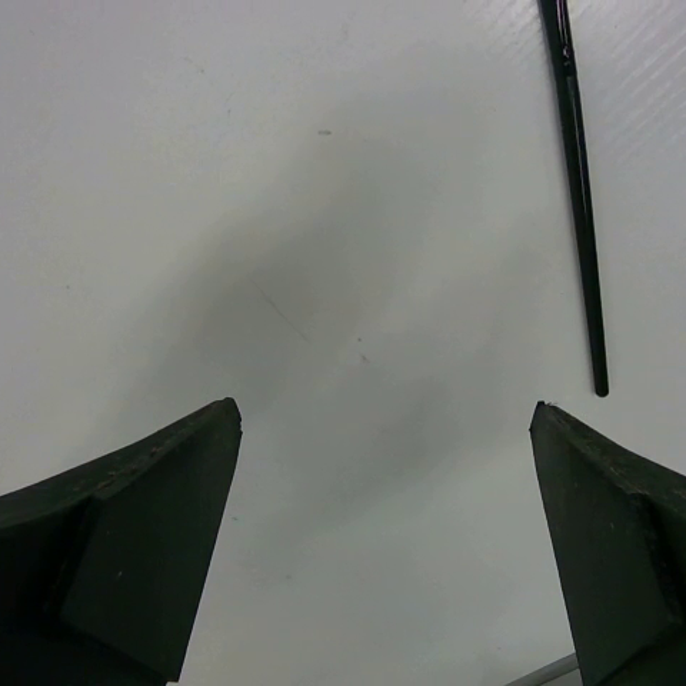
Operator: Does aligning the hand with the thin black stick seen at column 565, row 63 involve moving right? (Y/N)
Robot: Y.
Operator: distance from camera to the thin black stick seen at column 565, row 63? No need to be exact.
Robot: 184mm.
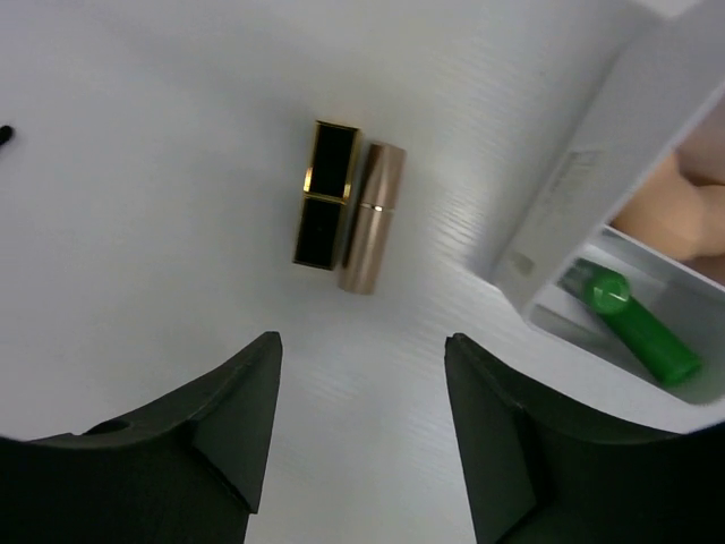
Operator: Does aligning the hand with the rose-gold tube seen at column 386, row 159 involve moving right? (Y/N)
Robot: Y.
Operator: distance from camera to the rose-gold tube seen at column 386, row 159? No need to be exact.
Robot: 224mm.
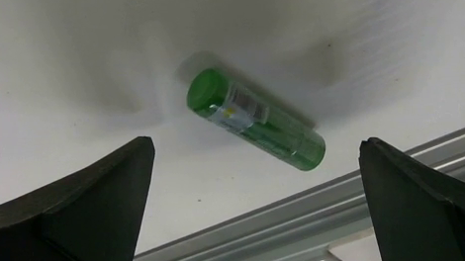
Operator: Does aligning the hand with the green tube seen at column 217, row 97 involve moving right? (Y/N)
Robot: N.
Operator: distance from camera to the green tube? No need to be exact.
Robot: 137mm.
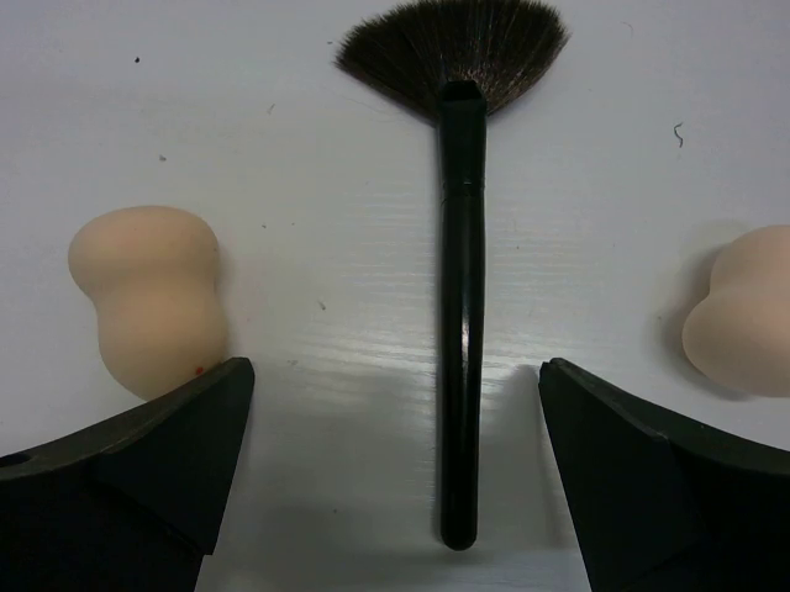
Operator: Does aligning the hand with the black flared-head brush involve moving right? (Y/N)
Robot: Y.
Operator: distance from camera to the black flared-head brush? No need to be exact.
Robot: 169mm.
